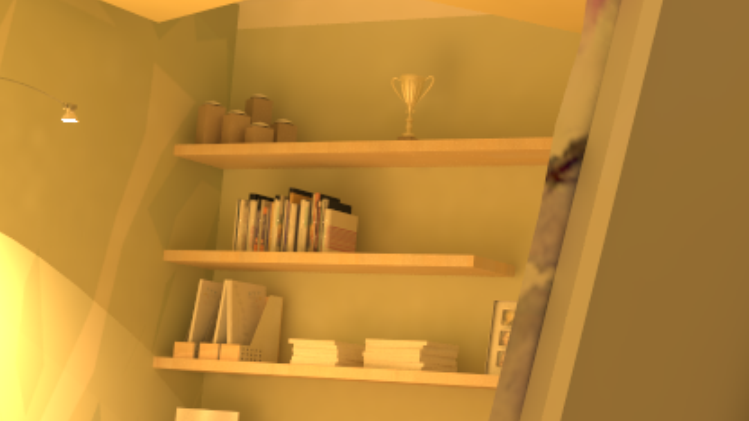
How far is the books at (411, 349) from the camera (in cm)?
563.4
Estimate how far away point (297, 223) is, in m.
5.88
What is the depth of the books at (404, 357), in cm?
561.3
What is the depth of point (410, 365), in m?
5.61
